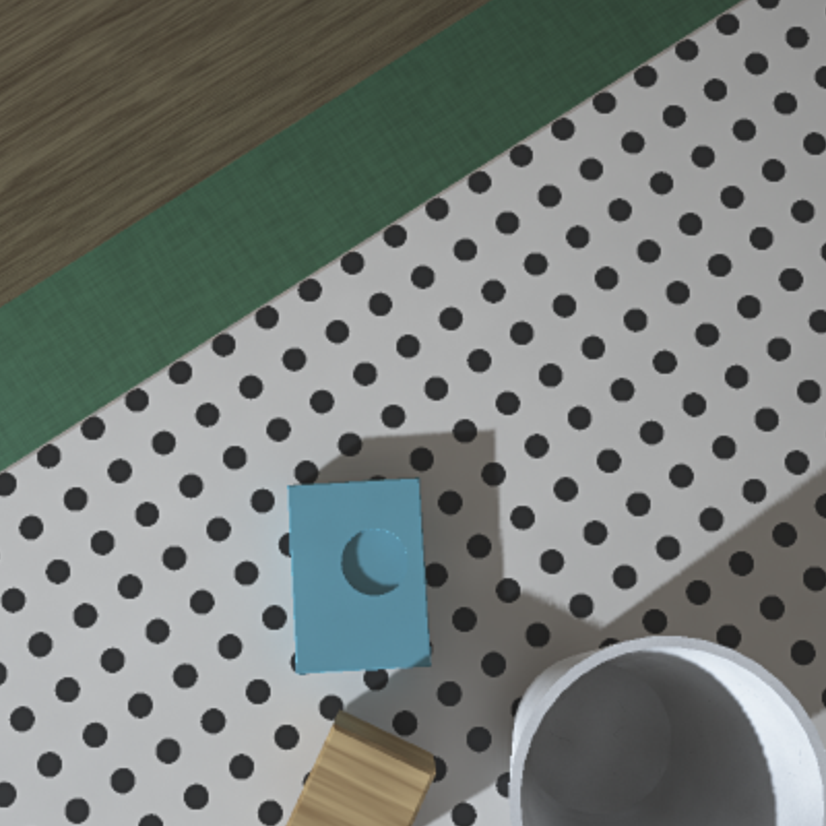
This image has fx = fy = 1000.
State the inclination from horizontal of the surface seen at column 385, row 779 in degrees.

0

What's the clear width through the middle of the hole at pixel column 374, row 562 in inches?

1

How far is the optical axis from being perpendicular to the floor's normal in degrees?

81

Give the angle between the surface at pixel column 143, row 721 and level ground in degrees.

0

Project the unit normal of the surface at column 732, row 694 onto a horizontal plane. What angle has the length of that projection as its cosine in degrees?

7

